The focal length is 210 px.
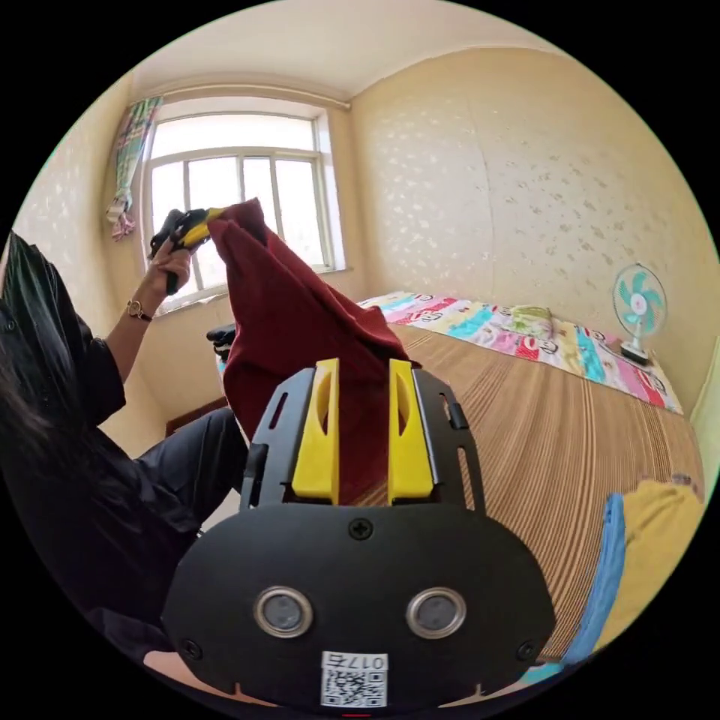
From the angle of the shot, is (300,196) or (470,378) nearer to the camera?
(470,378)

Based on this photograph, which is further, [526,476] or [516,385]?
[516,385]

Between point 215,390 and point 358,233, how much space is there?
7.322 feet

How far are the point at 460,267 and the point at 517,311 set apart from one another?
67.0 centimetres

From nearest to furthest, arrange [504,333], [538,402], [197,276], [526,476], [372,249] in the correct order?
[526,476] → [538,402] → [504,333] → [197,276] → [372,249]

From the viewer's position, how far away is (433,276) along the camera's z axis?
1.81m

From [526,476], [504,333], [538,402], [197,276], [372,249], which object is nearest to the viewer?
[526,476]

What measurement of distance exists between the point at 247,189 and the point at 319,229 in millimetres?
904

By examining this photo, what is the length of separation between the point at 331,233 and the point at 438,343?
1884 millimetres

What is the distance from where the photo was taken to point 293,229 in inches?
74.87

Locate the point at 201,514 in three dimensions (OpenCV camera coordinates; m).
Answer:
(-0.398, 0.376, 0.364)

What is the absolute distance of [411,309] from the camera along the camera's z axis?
153.8 cm

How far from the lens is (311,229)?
6.614 ft

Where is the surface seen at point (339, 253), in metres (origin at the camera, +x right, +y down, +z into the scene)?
(-0.203, -1.221, 2.111)

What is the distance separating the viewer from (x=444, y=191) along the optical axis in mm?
1365

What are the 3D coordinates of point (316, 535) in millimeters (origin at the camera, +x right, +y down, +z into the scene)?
(-11, 43, 43)

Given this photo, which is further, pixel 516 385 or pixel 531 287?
pixel 531 287

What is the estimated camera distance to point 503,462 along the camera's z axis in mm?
373

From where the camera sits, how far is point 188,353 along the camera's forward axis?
57.73 inches

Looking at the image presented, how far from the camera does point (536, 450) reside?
0.37 metres

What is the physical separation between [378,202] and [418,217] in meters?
0.55

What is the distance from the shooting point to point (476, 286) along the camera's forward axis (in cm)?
155.5

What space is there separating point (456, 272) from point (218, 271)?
2.14 metres
